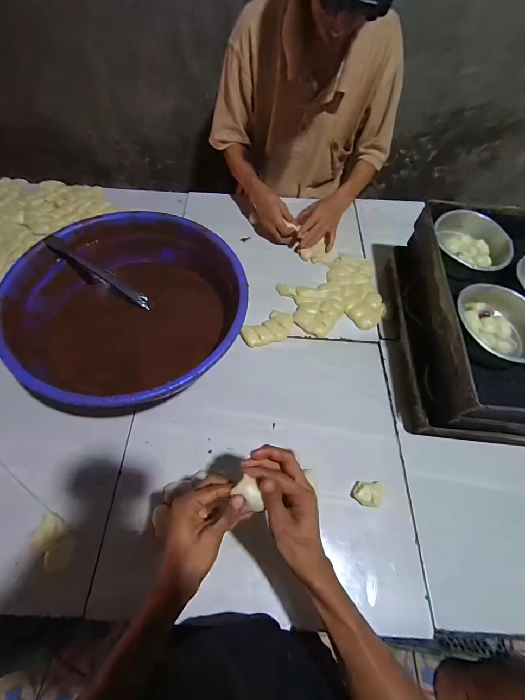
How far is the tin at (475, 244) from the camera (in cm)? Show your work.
Edges: (436, 219), (510, 263)
Actual size ≈ 17.4 cm
Apparent size = √((510 - 436)² + (263 - 219)²) = 86 px
Focal length ≈ 310 px
Depth = focal length × actual size / apparent size = 310 × 17.4 / 86 = 62.7 cm
